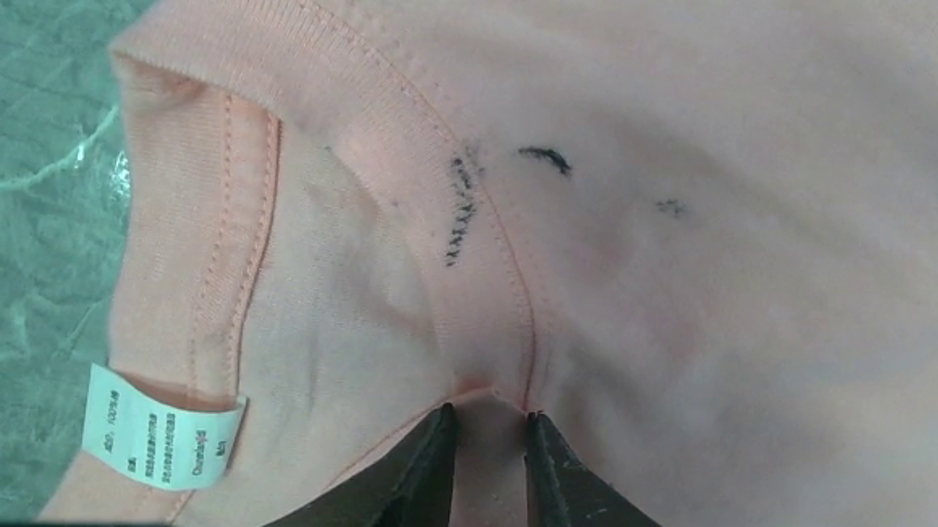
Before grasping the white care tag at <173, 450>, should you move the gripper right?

Nope

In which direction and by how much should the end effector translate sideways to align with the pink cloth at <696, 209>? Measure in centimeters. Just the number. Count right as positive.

+4.4

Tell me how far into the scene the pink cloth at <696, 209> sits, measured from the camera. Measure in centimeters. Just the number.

13.6

